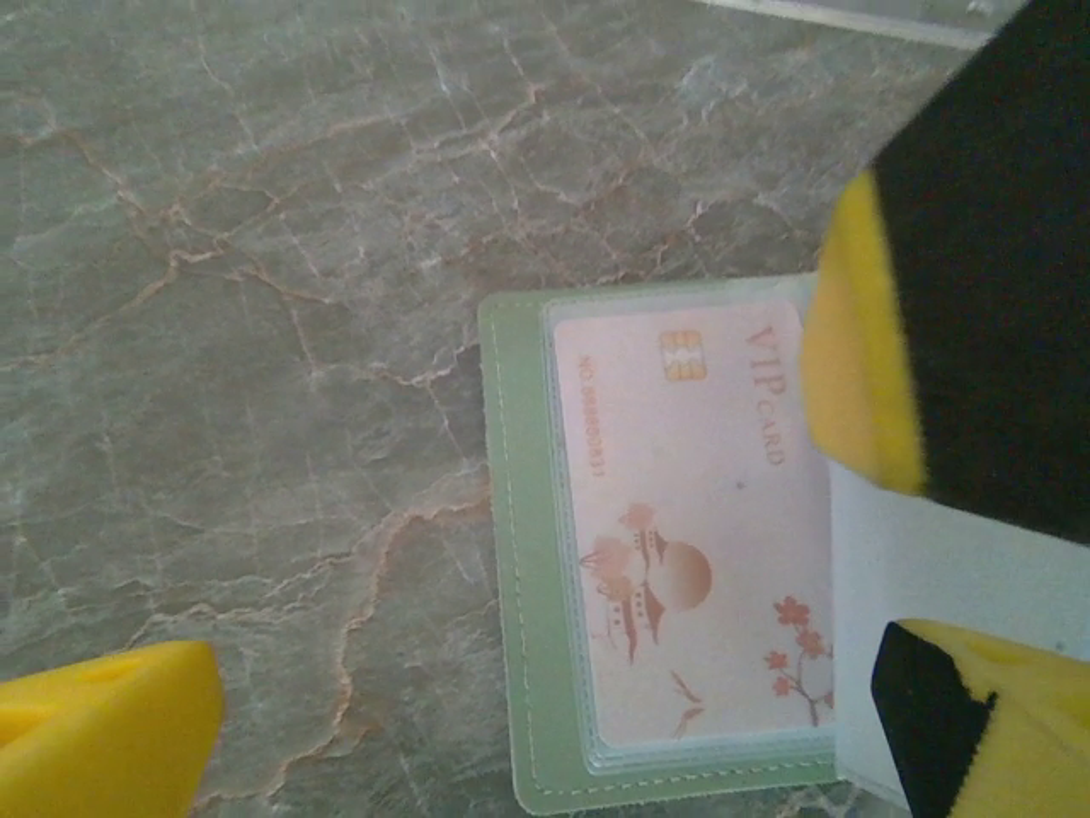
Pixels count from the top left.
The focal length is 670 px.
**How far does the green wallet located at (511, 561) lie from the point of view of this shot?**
136 millimeters

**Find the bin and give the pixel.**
This photo doesn't show any bin.

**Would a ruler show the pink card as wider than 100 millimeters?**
no

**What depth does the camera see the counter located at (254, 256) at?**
172 millimeters

